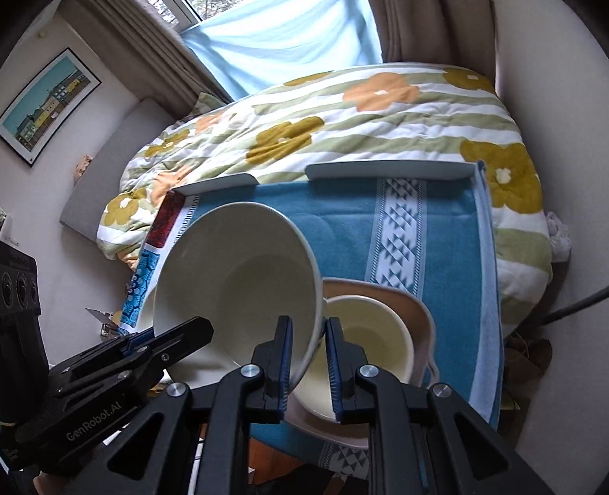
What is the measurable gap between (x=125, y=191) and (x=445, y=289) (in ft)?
4.97

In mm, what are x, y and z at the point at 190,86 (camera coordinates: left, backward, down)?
(793, -1282, -1141)

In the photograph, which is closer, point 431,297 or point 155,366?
point 155,366

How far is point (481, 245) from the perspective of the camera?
230 millimetres

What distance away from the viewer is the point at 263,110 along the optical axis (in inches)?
38.36

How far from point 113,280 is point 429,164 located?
5.581 feet

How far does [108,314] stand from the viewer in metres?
1.14

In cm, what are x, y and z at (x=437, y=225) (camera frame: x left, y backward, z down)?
(-16.7, -27.1, -2.9)

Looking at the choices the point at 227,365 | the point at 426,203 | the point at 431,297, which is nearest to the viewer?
the point at 227,365

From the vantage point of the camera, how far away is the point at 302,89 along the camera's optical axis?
3.050 ft

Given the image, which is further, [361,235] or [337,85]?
[337,85]

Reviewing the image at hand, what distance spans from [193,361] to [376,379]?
0.12 metres

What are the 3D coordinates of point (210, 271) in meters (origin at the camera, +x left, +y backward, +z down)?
(0.064, -0.156, 0.016)

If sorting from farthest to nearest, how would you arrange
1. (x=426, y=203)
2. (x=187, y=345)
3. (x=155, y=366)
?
1. (x=426, y=203)
2. (x=187, y=345)
3. (x=155, y=366)

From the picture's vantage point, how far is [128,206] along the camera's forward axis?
96.1cm

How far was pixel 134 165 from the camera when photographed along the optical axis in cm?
111.1

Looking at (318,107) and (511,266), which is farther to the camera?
(318,107)

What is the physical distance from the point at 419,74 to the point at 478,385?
3.286ft

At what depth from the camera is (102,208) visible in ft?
3.45

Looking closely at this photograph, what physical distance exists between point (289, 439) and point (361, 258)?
237 mm

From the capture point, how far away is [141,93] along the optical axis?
121.5cm

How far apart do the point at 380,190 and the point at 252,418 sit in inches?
12.79

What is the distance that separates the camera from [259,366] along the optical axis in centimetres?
7.5
